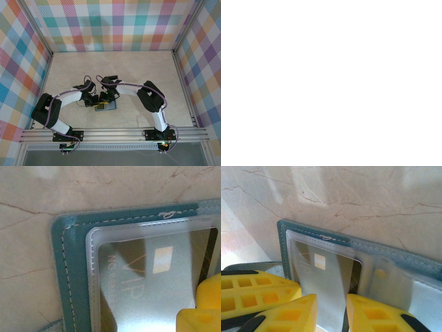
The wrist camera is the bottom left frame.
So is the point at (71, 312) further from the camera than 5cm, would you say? Yes.
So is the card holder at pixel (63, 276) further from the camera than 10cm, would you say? No.
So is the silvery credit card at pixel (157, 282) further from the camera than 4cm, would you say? Yes.
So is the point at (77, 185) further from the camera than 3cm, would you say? Yes.
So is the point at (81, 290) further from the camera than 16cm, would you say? No.
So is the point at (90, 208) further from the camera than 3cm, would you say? Yes.
